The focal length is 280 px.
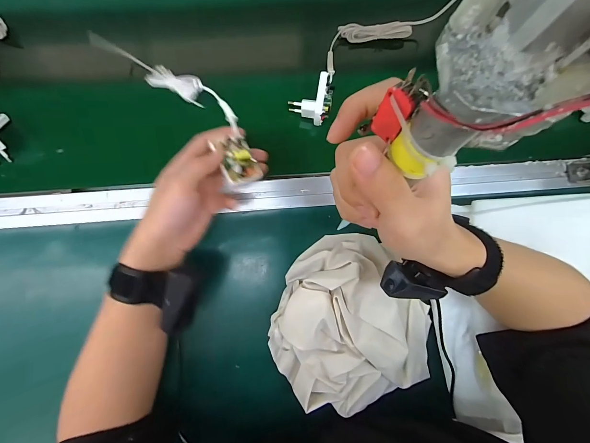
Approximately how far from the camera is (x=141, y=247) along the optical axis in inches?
10.43

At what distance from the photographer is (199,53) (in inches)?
17.23

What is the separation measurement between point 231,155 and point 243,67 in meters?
0.262

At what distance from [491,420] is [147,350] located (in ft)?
1.303

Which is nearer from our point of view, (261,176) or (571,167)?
(261,176)

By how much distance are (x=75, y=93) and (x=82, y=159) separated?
0.101 metres

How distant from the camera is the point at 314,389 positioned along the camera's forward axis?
12.94 inches

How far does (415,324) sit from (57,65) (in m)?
0.623

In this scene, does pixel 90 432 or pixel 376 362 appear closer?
pixel 90 432

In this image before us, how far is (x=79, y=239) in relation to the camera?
36.6 cm

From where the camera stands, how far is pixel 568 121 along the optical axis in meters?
0.452

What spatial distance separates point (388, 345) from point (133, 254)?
30.4 cm

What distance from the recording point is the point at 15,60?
15.02 inches

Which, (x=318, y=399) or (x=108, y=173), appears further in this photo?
(x=108, y=173)

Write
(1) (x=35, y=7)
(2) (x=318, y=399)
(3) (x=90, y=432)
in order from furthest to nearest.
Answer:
1. (1) (x=35, y=7)
2. (2) (x=318, y=399)
3. (3) (x=90, y=432)

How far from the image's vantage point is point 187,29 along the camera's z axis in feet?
1.380

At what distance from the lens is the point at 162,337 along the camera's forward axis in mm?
311

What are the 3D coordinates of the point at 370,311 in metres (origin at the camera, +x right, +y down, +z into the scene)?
(0.093, 0.111, 0.339)

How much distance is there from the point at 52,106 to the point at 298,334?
0.481 meters

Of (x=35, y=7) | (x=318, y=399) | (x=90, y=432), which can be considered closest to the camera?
(x=90, y=432)

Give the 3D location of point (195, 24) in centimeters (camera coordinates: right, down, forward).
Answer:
(-15.4, -30.3, 42.4)

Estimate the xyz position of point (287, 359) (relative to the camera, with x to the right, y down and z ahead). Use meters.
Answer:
(-0.010, 0.169, 0.338)

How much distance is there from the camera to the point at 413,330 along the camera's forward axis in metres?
0.350
